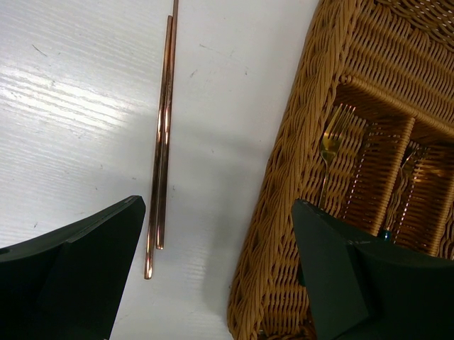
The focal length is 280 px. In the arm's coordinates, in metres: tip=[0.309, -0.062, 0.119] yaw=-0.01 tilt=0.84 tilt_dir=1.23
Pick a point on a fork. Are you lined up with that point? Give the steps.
Fork: at (333, 134)
Going straight down, the gripper lands at: (179, 179)
Error right in the image: about 0.155 m
Error up in the image: about 0.044 m
Image right, in the arm's axes = (cos(yaw), sin(yaw)) = (cos(-0.01), sin(-0.01)) = (1.000, -0.010)
Image up, in the arm's axes = (-sin(yaw), cos(yaw)) = (0.010, 1.000)
Move = error right * image right + error up * image up = 0.155 * (1.000, -0.010) + 0.044 * (0.010, 1.000) = (0.155, 0.042) m
New position = tip + move = (0.309, -0.062) + (0.155, 0.042) = (0.464, -0.020) m
Length of the move = sqrt(0.155^2 + 0.042^2) = 0.161 m
Lined up (within 0.02 m)? 0.161 >= 0.02, so no
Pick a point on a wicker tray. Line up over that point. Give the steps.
Wicker tray: at (379, 56)
Going straight down, the gripper lands at: (179, 179)
Error right in the image: about 0.211 m
Error up in the image: about 0.128 m
Image right, in the arm's axes = (cos(yaw), sin(yaw)) = (cos(-0.01), sin(-0.01)) = (1.000, -0.010)
Image up, in the arm's axes = (-sin(yaw), cos(yaw)) = (0.010, 1.000)
Move = error right * image right + error up * image up = 0.211 * (1.000, -0.010) + 0.128 * (0.010, 1.000) = (0.212, 0.126) m
New position = tip + move = (0.309, -0.062) + (0.212, 0.126) = (0.521, 0.064) m
Length of the move = sqrt(0.212^2 + 0.126^2) = 0.247 m
Lined up before the move (within 0.02 m)? 0.247 >= 0.02, so no
